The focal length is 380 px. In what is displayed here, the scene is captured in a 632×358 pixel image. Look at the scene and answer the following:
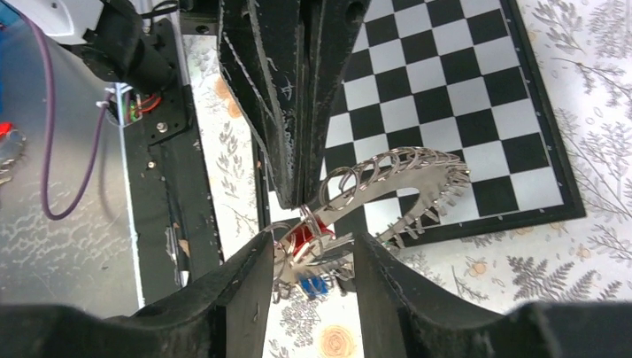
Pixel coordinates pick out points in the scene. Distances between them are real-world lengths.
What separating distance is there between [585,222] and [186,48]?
0.543 metres

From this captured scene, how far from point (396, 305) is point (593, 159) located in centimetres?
37.8

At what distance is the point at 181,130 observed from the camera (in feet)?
1.717

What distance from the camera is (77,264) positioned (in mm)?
530

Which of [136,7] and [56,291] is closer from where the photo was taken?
[56,291]

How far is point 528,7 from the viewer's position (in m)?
0.417

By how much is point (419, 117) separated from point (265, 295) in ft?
1.067

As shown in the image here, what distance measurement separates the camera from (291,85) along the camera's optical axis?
141 millimetres

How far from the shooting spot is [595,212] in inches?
13.68

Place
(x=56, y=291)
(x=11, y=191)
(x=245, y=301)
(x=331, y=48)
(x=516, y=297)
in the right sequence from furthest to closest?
(x=11, y=191), (x=56, y=291), (x=516, y=297), (x=331, y=48), (x=245, y=301)

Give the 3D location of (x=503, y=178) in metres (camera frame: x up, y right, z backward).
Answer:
(0.000, 0.177, -0.362)

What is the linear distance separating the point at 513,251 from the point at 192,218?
1.212ft

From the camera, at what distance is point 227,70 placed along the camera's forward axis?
0.174 m

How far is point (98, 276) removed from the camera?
1.682ft

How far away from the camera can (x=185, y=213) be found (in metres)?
0.494

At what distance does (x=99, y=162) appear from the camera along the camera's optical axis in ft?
1.855

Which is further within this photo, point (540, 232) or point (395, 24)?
point (395, 24)

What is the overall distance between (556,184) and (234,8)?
32.5cm

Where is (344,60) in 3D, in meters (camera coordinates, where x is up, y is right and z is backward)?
(0.044, 0.011, -0.144)

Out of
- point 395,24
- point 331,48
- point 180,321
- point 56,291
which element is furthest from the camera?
point 56,291

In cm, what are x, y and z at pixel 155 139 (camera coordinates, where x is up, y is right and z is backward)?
(5.5, -22.5, -53.6)

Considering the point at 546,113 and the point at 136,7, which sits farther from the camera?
the point at 136,7

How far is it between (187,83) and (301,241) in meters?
0.433
